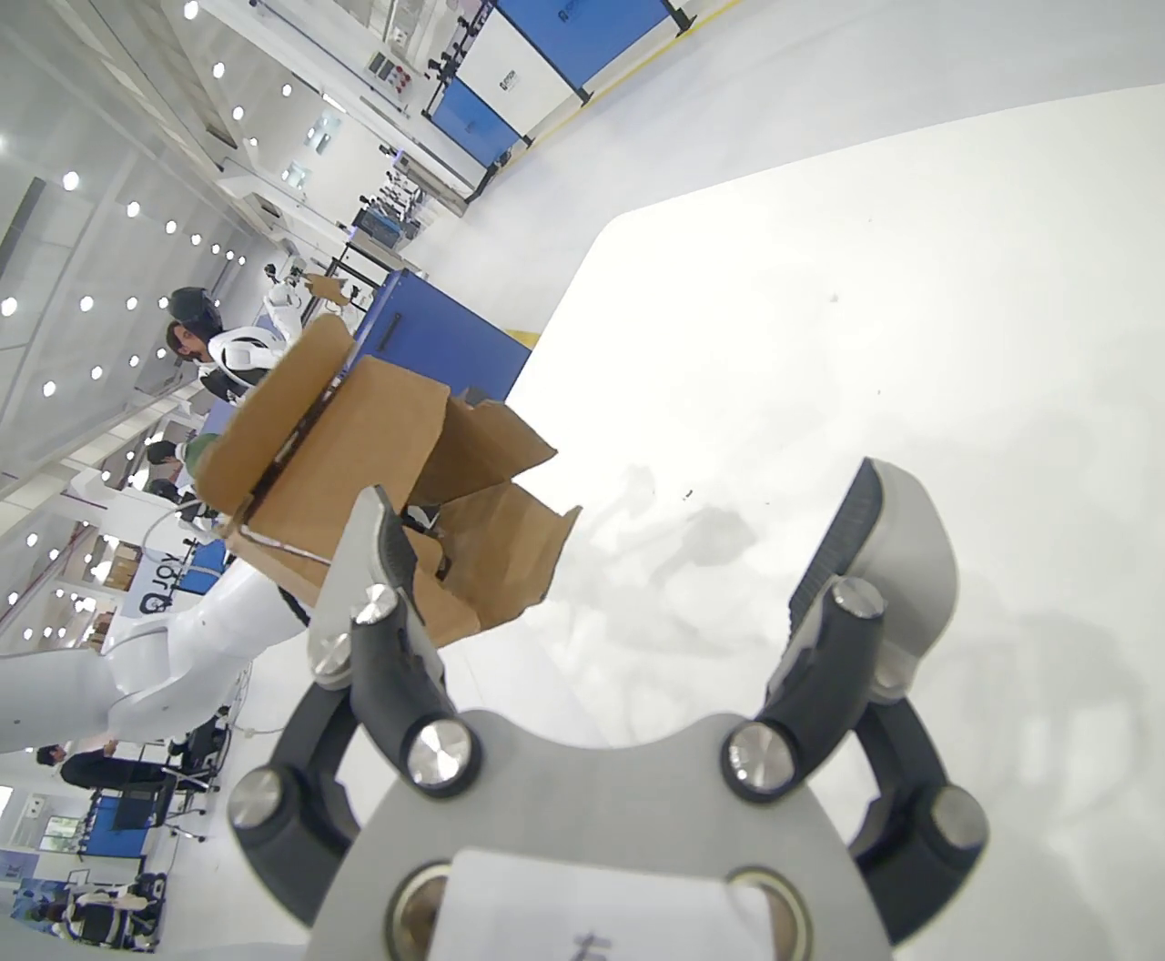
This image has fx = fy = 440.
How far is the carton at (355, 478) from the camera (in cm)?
16.1
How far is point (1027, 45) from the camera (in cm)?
103.6
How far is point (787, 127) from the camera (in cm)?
160.3
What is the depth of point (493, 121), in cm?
447.4
